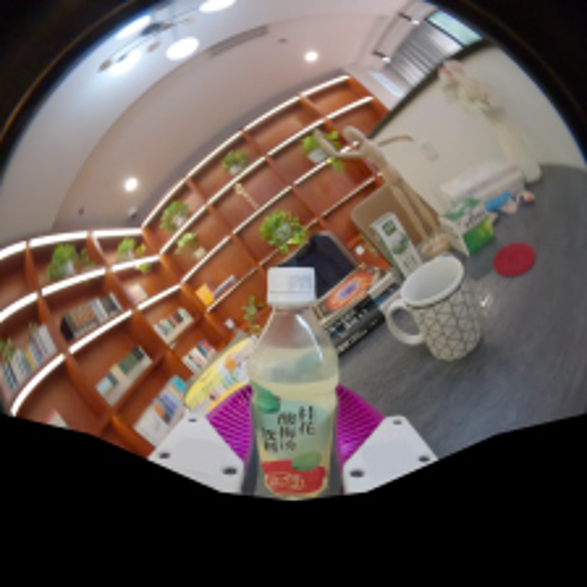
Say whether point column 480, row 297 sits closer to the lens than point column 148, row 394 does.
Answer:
yes
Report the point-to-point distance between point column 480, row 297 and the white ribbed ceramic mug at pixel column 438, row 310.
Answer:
0.13 meters
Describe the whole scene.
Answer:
A clear plastic bottle with a white cap and a pale drink inside stands close to the camera, between the white and purple parts of a gripper. Behind it, a gray table holds a patterned mug, a red disc, some books and other small items. Brown shelves with lit edges, books and green plants fill the background.
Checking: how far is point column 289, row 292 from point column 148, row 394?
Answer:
1.81 meters
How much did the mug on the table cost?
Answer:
The photo can't tell.
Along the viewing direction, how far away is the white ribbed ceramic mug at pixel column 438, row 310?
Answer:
0.19 meters
